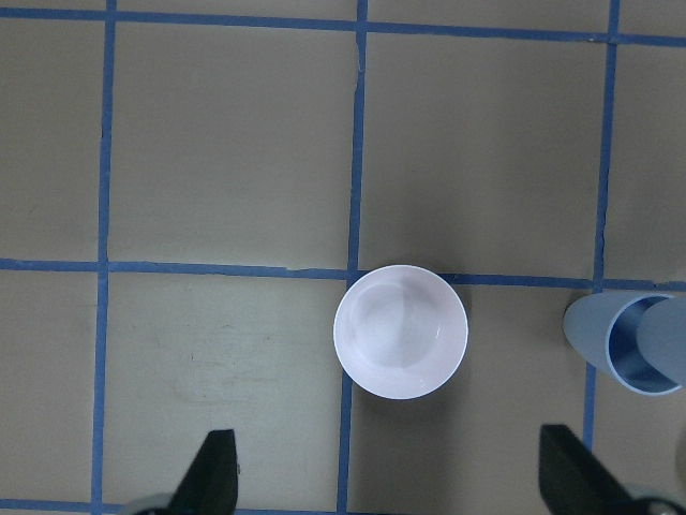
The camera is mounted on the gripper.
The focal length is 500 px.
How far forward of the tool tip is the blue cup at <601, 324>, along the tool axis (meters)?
0.238
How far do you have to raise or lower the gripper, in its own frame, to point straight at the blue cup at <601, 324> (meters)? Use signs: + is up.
-0.022
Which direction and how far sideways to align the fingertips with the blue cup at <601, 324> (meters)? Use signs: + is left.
-0.191
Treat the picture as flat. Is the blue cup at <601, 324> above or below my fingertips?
above
